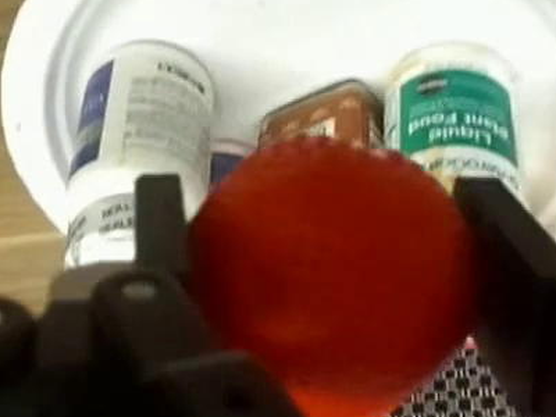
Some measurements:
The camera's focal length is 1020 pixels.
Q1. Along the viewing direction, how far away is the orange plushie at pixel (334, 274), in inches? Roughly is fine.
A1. Around 6 inches.

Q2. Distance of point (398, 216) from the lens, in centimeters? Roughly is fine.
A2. Somewhere near 15 centimeters.

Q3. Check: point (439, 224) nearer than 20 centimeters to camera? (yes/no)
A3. Yes.

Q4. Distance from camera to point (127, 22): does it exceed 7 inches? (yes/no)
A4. Yes.

